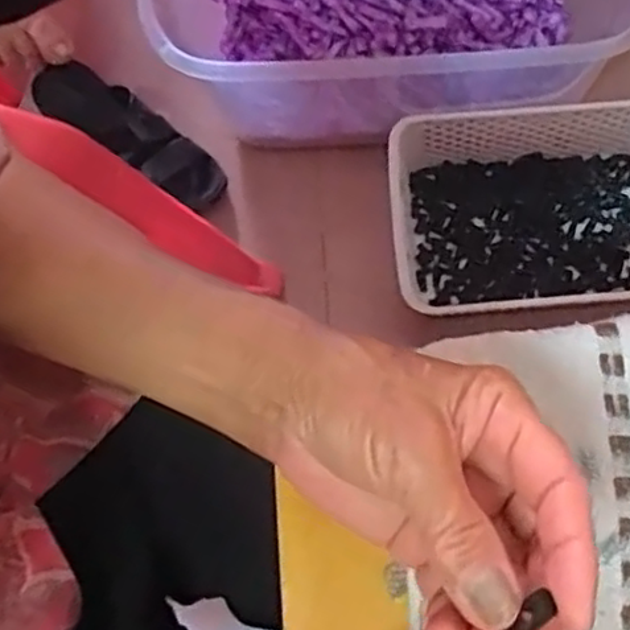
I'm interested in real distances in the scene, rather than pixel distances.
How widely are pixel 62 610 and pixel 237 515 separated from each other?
13.9 centimetres

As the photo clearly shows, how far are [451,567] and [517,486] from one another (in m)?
0.041

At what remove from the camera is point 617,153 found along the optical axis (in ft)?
2.815

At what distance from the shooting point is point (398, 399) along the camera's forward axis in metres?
0.278

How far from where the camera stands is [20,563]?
40.0 centimetres

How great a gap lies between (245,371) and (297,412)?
0.030 metres

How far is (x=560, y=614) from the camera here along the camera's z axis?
0.253 metres

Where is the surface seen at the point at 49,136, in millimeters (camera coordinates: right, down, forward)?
(-138, -95, 436)

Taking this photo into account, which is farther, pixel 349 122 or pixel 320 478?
pixel 349 122

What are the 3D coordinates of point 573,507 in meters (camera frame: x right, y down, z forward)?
(0.086, 0.064, 0.267)

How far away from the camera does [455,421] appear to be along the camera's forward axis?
0.282 meters

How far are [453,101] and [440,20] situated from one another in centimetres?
9.0

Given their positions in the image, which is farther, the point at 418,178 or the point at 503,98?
the point at 418,178

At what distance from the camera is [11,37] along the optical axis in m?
0.816

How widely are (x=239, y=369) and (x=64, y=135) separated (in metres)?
0.200

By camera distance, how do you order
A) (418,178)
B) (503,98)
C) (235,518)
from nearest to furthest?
(235,518) < (503,98) < (418,178)

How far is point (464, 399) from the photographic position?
0.942 feet

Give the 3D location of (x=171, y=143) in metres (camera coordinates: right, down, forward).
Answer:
(-0.154, -0.187, 0.882)

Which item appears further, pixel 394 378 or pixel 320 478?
pixel 320 478

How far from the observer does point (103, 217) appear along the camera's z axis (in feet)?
1.273

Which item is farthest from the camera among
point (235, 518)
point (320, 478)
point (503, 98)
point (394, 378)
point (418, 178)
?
point (418, 178)

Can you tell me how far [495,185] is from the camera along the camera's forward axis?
871mm

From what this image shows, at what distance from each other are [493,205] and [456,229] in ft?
0.163
